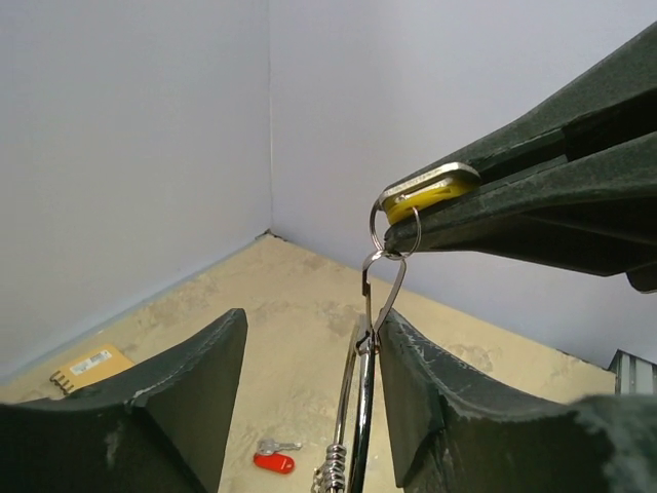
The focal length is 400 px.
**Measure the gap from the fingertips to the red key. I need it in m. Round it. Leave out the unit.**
0.39

